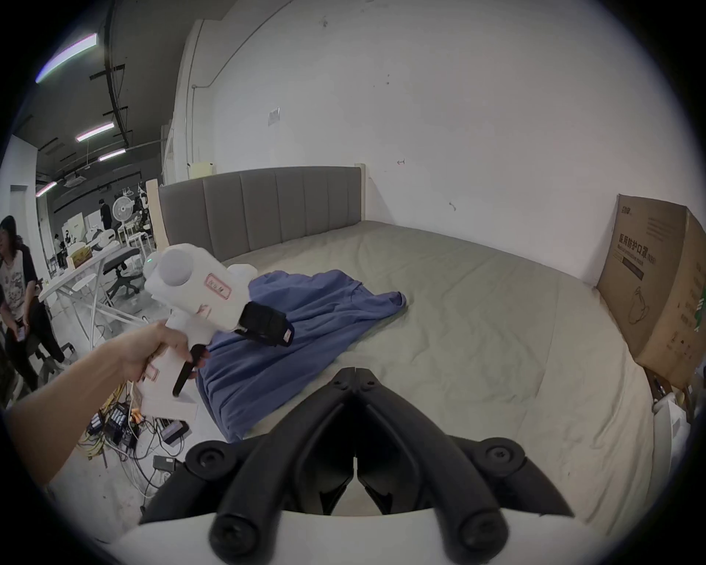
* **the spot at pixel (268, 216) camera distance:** 85.1 centimetres.
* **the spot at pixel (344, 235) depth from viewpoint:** 101.5 centimetres.
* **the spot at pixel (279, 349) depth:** 32.6 centimetres.
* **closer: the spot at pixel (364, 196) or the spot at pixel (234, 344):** The spot at pixel (234, 344).
